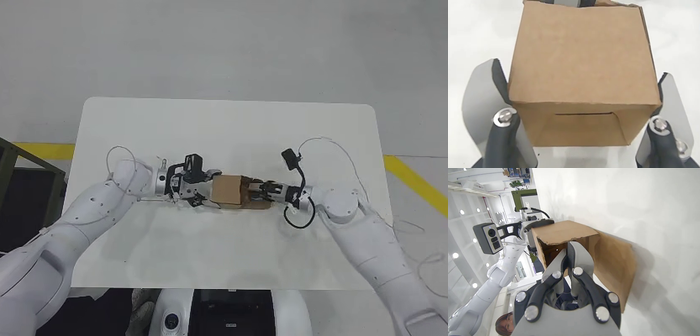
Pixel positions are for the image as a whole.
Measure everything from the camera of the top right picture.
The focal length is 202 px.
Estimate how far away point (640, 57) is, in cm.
11.3
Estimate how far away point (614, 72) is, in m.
0.10
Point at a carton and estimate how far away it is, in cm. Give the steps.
Pixel: (581, 59)
Edges: (510, 74), (655, 74)
Size in pixels = 655 − 510 = 145 px
True size ≈ 7.5 cm
Depth = focal length × true size / size in pixels = 202 × 7.5 / 145 = 10.4 cm
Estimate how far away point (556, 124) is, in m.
0.12
